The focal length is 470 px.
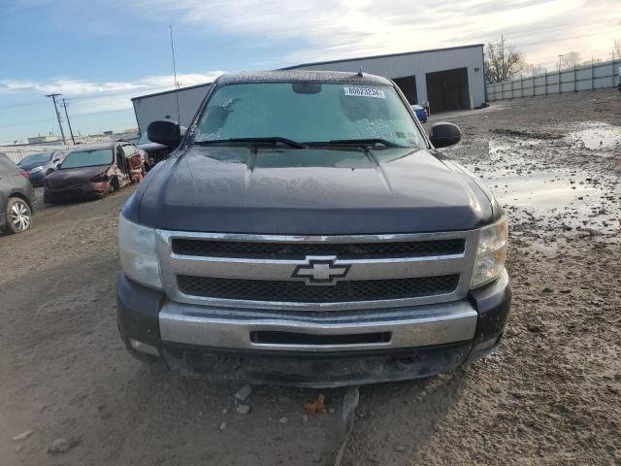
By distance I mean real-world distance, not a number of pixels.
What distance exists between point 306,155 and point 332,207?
86 centimetres

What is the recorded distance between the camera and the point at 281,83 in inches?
152

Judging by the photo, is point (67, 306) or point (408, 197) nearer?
point (408, 197)

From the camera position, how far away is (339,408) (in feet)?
8.44

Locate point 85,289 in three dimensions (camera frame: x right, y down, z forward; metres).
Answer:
(-2.27, 0.57, 4.71)

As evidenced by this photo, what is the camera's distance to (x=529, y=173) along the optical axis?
9.00 m

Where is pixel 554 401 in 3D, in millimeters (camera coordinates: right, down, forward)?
(1334, 920, 2545)

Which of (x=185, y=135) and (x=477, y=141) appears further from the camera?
(x=477, y=141)

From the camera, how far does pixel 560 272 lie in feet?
14.0

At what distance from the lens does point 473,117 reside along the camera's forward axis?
30.0 metres

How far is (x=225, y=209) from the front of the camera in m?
2.14

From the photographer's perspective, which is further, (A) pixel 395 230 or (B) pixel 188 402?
(B) pixel 188 402

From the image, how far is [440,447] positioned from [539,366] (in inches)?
39.5

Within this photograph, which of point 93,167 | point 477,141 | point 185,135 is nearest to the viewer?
point 185,135

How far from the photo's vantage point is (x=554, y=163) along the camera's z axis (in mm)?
9648

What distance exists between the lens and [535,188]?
25.0 ft

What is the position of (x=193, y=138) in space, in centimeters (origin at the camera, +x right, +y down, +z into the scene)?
(-86, -70, 344)

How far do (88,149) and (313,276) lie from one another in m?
12.8

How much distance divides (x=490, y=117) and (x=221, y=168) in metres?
27.7

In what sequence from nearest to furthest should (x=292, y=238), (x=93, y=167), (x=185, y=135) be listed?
(x=292, y=238)
(x=185, y=135)
(x=93, y=167)

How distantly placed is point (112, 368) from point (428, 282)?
7.21ft

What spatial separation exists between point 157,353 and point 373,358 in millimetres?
1054

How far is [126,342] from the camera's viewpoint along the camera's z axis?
2.38 meters
